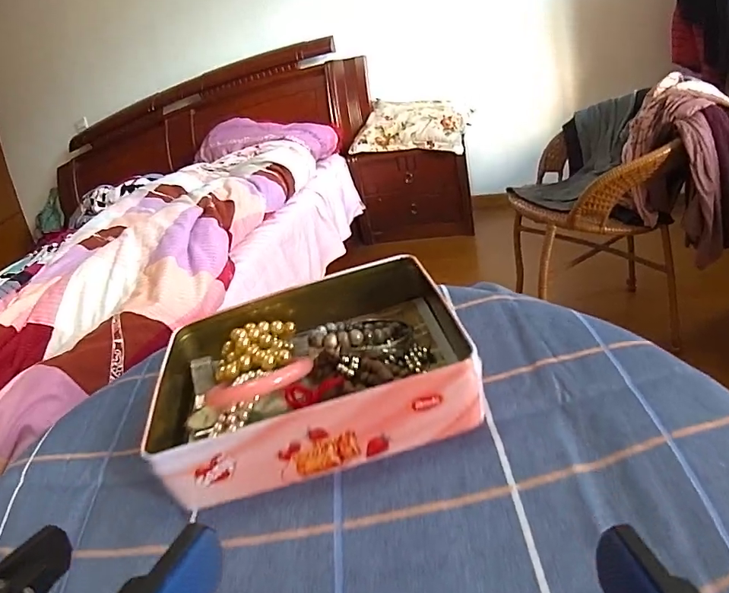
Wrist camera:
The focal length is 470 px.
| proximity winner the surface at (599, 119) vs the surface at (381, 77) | The surface at (599, 119) |
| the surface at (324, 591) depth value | 0.18 meters |
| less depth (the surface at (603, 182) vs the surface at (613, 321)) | The surface at (603, 182) |
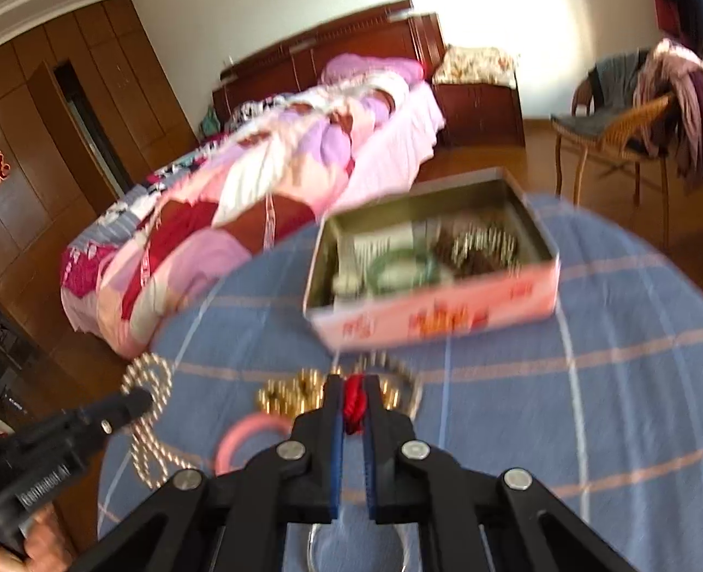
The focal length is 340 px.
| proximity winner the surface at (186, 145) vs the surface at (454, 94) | The surface at (454, 94) |
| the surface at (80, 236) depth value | 1.41 meters |
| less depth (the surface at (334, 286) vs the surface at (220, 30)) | The surface at (334, 286) |
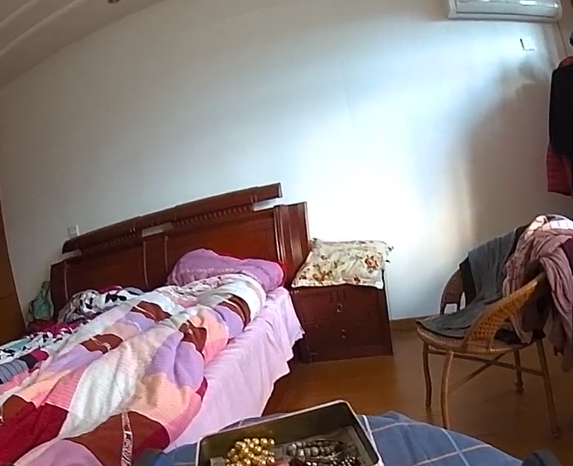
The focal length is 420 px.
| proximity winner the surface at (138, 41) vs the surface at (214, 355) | The surface at (214, 355) |
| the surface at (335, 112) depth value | 2.59 meters |
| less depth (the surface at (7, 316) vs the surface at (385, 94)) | The surface at (385, 94) |
